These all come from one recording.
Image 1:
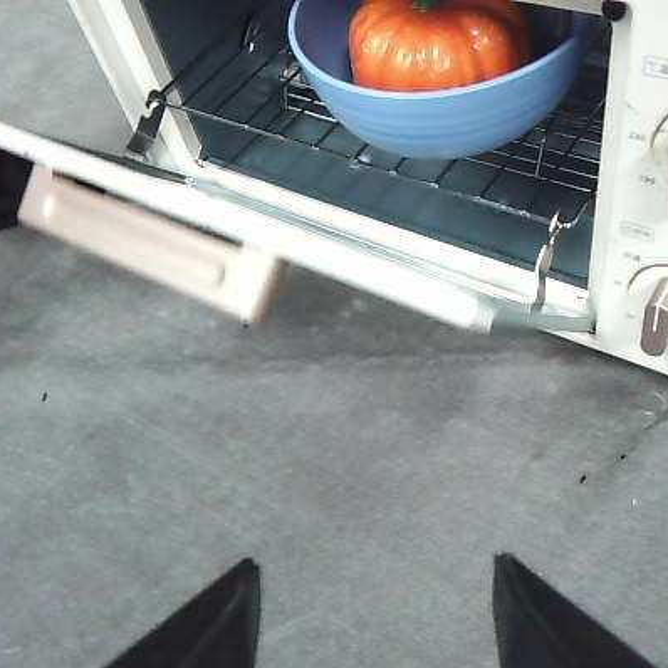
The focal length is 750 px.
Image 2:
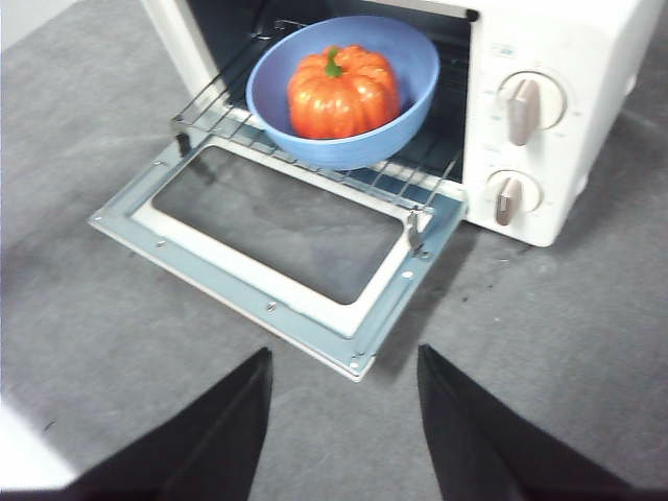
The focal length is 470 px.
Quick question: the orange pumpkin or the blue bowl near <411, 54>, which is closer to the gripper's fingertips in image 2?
orange pumpkin

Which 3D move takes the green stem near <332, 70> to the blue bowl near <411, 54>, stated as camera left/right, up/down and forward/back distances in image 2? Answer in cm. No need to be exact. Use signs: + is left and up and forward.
[-6, 2, 2]

